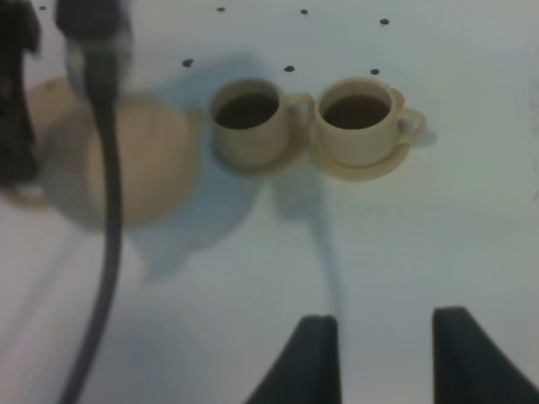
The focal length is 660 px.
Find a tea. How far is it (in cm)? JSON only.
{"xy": [354, 110], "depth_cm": 42.2}
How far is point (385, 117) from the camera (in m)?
0.418
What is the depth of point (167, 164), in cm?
30.9
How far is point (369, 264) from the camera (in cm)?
38.1
